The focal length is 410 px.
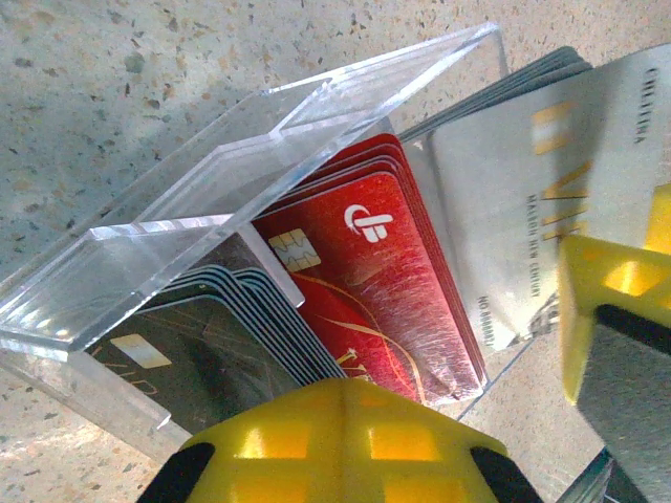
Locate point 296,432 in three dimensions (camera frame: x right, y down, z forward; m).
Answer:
(-0.007, 0.031, 0.071)

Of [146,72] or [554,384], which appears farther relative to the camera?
[554,384]

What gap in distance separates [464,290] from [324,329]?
44 millimetres

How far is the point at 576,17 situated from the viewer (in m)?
0.24

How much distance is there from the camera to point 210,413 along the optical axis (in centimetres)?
9.9

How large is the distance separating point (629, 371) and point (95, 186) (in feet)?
0.40

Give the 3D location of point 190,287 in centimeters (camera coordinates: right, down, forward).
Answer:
(-2.7, 0.7, 7.6)

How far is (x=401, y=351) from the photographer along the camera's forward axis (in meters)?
0.11

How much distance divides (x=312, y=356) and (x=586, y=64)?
86 mm

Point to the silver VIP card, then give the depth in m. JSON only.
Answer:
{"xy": [524, 199], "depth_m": 0.102}

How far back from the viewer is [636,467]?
88 millimetres

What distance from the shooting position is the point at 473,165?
94mm

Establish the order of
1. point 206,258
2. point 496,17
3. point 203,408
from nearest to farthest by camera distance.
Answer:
point 206,258, point 203,408, point 496,17

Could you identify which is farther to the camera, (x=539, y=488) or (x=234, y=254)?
(x=539, y=488)

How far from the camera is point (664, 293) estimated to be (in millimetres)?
79

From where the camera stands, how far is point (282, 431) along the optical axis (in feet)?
0.23

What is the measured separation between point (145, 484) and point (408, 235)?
112 millimetres

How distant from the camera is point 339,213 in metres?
0.08
